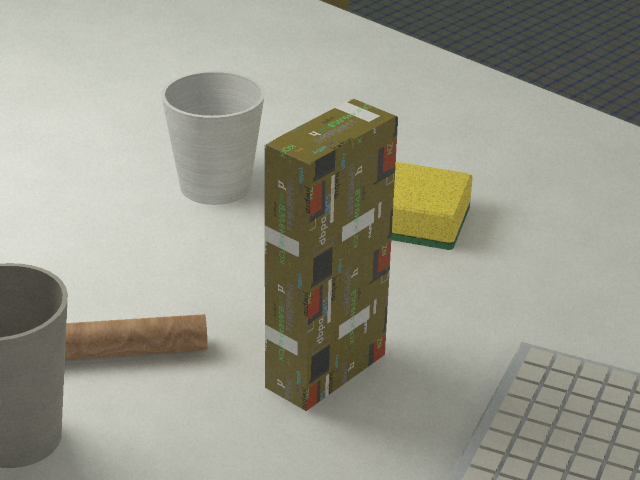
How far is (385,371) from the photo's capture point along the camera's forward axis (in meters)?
0.969

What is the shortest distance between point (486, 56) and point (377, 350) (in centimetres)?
258.5

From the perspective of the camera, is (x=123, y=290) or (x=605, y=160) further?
(x=605, y=160)

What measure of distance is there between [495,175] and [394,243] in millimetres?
142

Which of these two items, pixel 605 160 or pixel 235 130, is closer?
pixel 235 130

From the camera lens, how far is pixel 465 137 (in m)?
1.254

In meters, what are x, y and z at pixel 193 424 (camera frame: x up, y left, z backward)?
(-0.120, 0.082, -0.918)

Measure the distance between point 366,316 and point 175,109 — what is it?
263 millimetres

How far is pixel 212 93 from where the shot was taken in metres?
1.166

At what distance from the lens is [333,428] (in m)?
0.917

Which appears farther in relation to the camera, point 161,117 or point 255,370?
point 161,117

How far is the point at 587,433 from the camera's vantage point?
2.926 feet

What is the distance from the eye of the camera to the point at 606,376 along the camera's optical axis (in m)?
0.946

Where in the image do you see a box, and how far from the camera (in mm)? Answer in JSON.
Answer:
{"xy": [327, 250], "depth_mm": 878}

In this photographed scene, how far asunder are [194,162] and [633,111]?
2.284 m

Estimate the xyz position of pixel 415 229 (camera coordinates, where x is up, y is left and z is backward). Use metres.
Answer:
(0.008, -0.074, -1.097)

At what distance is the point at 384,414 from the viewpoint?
93.0 centimetres

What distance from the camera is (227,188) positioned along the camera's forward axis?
114.1 centimetres
